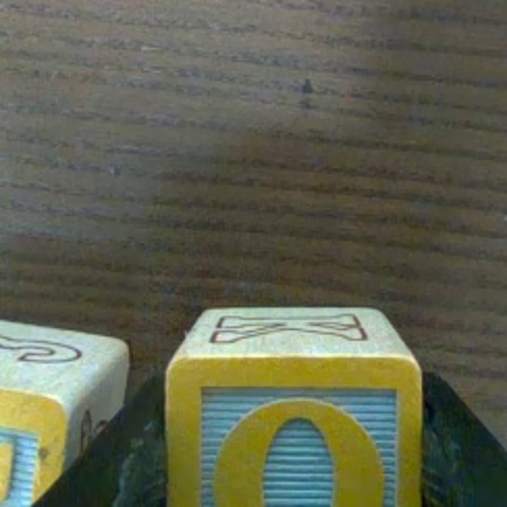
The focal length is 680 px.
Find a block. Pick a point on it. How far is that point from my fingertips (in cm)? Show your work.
Where the fingertips would meet: at (274, 418), depth ≈ 9.5 cm
Block: at (291, 379), depth ≈ 7.4 cm
Ahead = object depth - fingertip depth = 7.4 - 9.5 = -2.1 cm
Right of the fingertips ≈ 0.2 cm
Down from the fingertips ≈ -1.2 cm
Total distance = √(ahead² + right² + down²) = √((-2.1)² + 0.2² + (-1.2)²) = 2.4 cm
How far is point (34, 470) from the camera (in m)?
0.079
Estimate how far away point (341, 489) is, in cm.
7.3
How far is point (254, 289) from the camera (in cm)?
10.8
